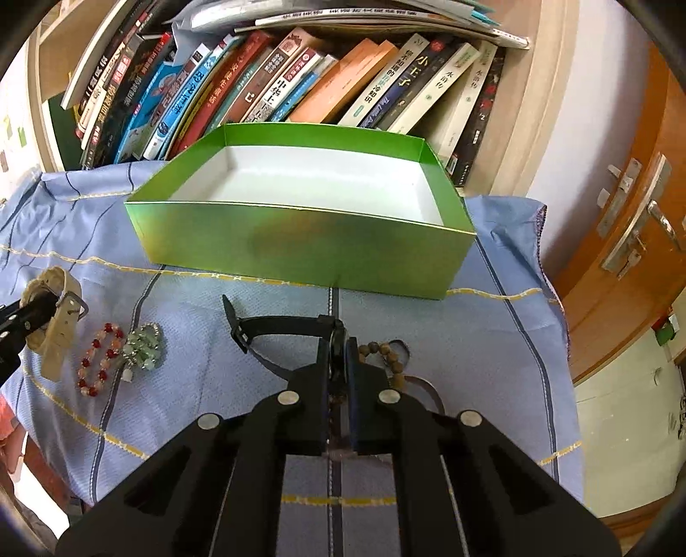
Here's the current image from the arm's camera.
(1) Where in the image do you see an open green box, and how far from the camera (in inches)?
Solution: <308, 240>, 6.9 in
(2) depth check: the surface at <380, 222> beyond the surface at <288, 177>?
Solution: no
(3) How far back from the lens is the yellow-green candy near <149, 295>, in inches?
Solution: I can't find the yellow-green candy in this picture.
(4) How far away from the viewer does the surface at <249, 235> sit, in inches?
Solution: The range from the camera to the surface at <249, 235> is 6.9 in.
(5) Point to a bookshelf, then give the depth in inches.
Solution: <300, 73>, 9.5 in
